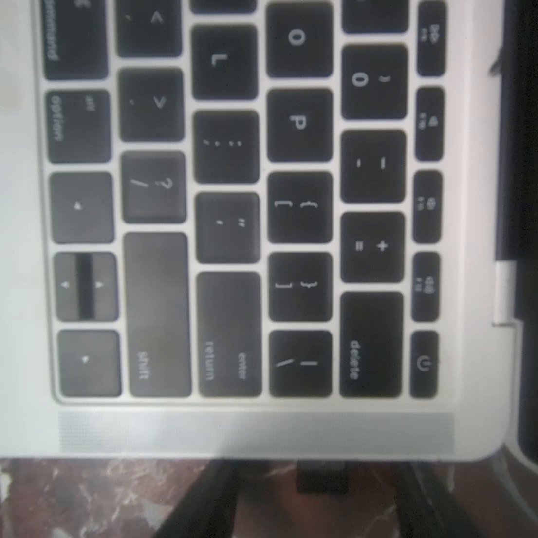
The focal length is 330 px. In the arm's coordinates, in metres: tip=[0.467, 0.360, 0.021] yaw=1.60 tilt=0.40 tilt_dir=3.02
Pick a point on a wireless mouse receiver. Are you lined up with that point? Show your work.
Wireless mouse receiver: pixel (321, 476)
Where the gripper would land: (317, 468)
Gap right in the image ≈ 0.000 m
Gap up in the image ≈ 0.002 m
Image right, in the arm's axes = (cos(yaw), sin(yaw)) = (cos(1.60), sin(1.60)) = (-0.029, 1.000)
Image up, in the arm's axes = (-sin(yaw), cos(yaw)) = (-1.000, -0.029)
Move = gap right × image right + gap up × image up = 0.000 × (-0.029, 1.000) + 0.002 × (-1.000, -0.029) = (-0.002, 0.000) m
Goal = tip + move = (0.467, 0.360) + (-0.002, 0.000) = (0.465, 0.360) m
Distance to move = √((-0.002)² + 0.000²) = 0.002 m
Lined up (within 0.02 m)? 0.002 < 0.02, so yes
